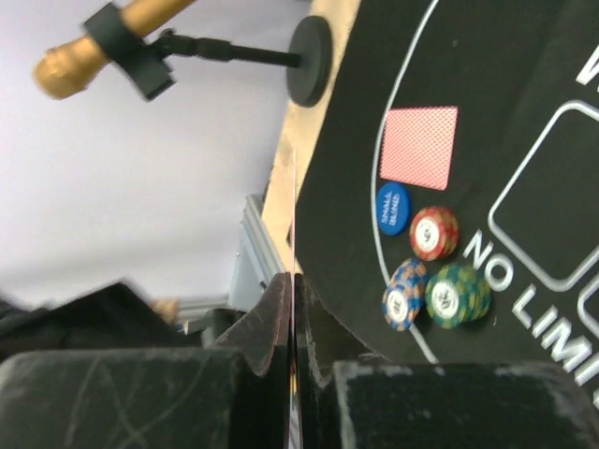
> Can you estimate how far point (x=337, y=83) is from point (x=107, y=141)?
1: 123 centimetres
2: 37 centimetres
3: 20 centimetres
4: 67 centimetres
2
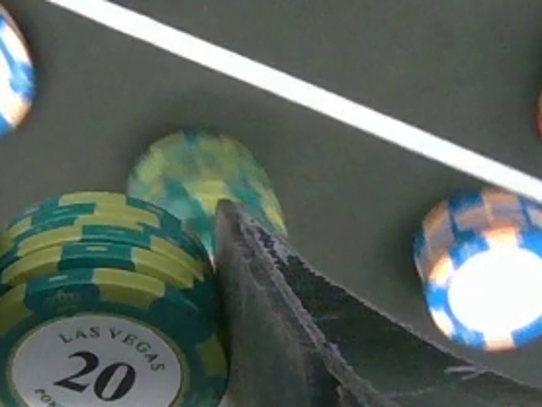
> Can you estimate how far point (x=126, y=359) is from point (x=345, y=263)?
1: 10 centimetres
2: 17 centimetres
2
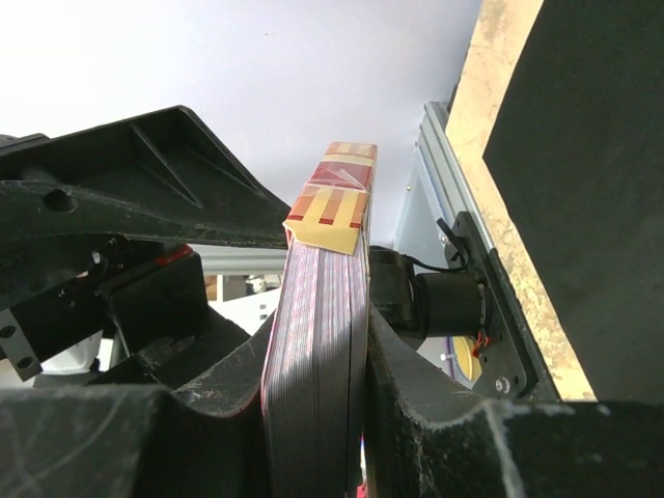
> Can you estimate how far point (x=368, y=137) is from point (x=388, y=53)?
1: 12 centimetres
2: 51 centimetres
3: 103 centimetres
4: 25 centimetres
1
